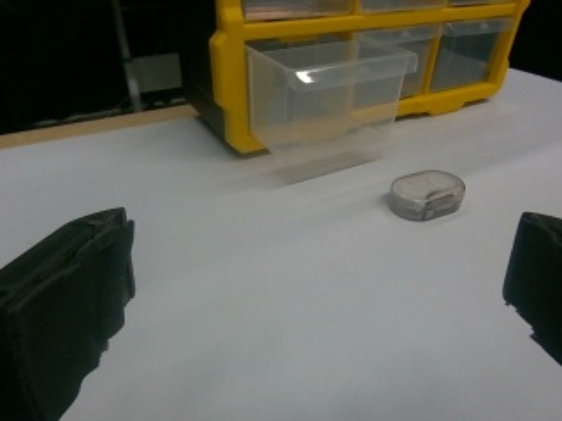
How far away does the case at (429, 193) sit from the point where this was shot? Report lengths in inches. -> 11.7 inches.
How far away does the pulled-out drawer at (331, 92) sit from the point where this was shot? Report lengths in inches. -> 11.6 inches.
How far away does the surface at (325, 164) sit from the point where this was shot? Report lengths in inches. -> 14.7 inches.
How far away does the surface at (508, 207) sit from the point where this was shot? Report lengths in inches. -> 12.4 inches.
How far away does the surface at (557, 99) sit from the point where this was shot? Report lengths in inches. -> 20.7 inches.
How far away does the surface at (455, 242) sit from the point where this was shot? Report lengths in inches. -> 10.9 inches.
